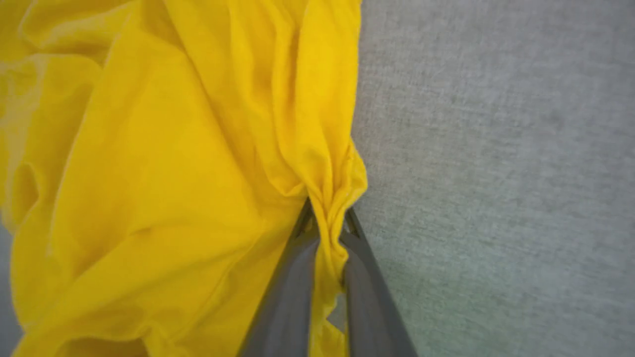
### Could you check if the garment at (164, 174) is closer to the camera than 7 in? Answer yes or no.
Yes

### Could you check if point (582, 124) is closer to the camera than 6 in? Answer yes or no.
Yes

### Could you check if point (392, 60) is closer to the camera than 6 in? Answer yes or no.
Yes

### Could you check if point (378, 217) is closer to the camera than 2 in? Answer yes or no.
No

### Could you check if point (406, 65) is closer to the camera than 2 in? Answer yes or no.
No

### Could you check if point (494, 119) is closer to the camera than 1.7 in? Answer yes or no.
No

